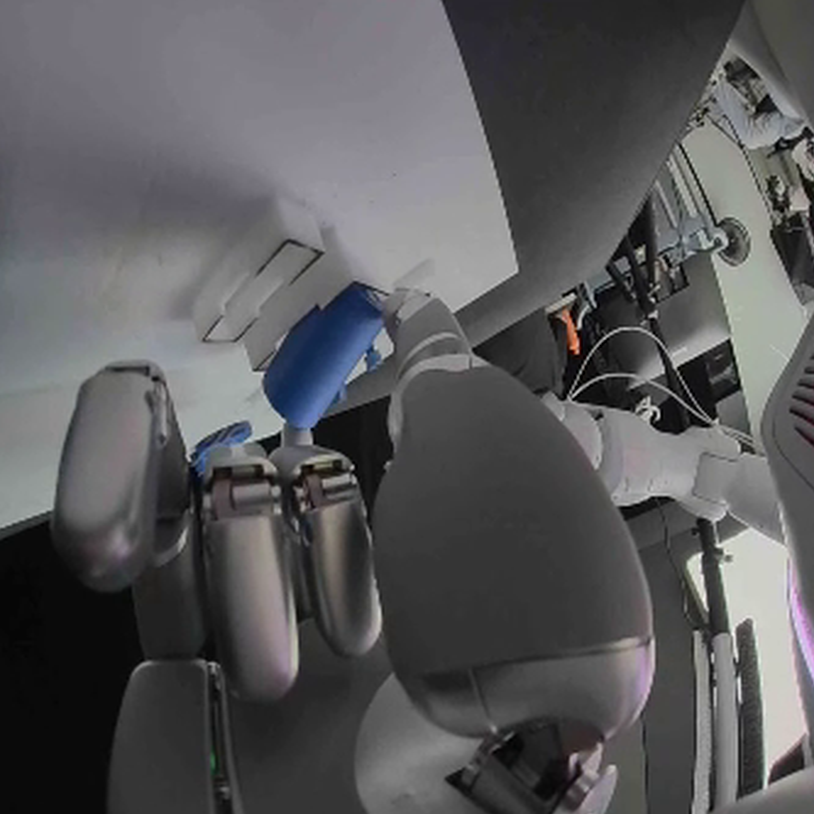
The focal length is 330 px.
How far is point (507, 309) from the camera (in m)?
0.507
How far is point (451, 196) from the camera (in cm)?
14.0
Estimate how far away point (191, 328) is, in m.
0.129
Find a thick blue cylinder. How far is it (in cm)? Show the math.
Location: (323, 345)
Edge pixels: (292, 332), (351, 371)
Apparent span = √((351 - 292)² + (371 - 332)²) = 71 px
Real span ≈ 2.9 cm
Depth = focal length · real span / apparent span = 330 · 2.9 / 71 = 13.5 cm
